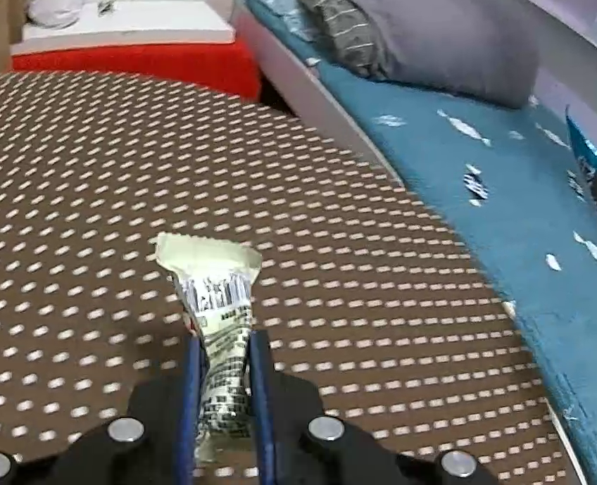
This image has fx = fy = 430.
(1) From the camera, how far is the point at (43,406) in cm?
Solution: 14.4 cm
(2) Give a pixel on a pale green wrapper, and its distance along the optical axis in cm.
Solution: (217,308), 11.3 cm
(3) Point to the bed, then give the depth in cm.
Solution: (533,217), 92.8 cm
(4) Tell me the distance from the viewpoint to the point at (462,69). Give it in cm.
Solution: 120.2 cm
